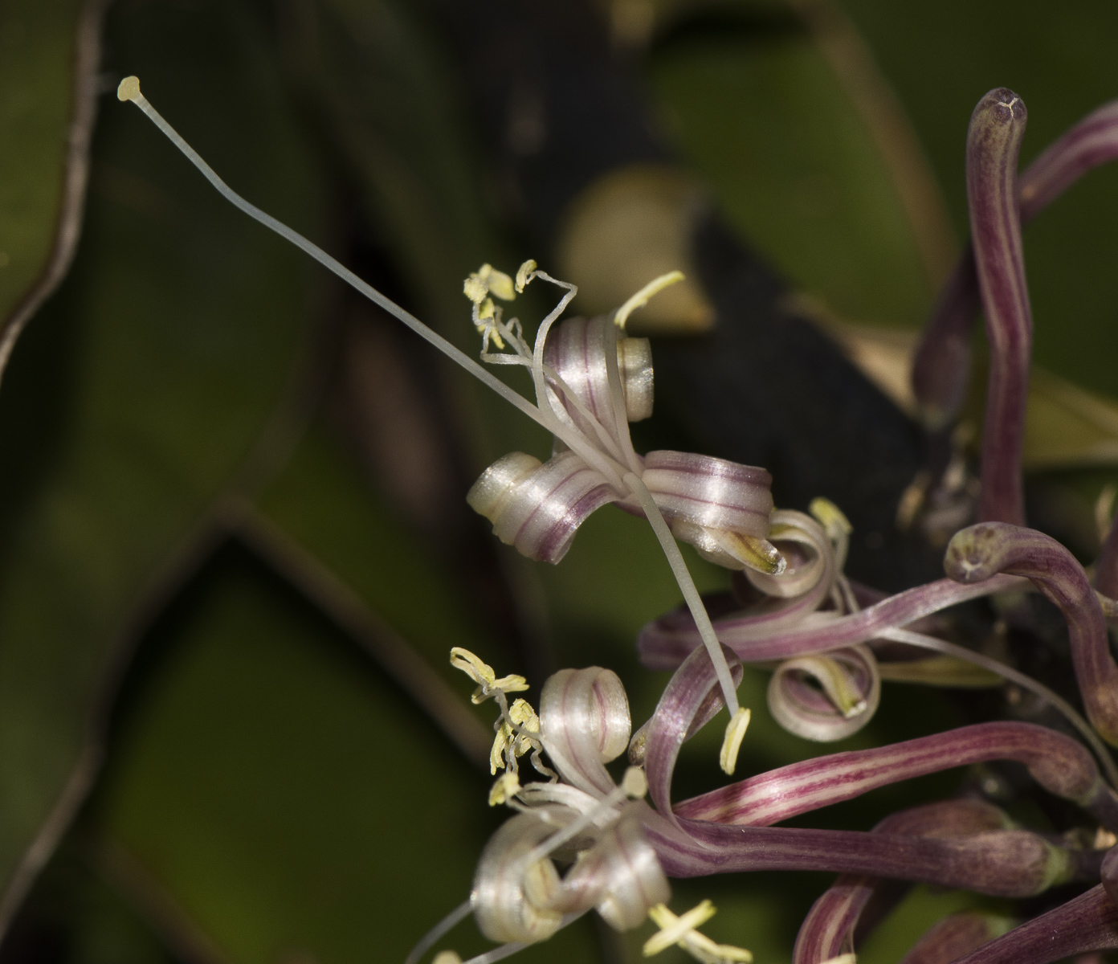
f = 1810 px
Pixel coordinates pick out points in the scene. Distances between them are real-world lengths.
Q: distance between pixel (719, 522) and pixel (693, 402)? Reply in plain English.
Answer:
That's roughly 0.048 m.
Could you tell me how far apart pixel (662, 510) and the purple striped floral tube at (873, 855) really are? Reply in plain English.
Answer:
Best guess: 0.022 m.
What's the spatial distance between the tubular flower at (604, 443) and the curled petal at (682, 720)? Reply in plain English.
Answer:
About 0.016 m.
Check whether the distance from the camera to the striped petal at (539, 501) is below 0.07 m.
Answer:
No
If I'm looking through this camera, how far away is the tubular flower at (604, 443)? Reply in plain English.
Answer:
It's roughly 0.103 m from the lens.
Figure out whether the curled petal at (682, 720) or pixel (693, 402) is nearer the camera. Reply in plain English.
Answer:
Looks like the curled petal at (682, 720).
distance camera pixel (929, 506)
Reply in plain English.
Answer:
Roughly 0.129 m from the viewpoint.
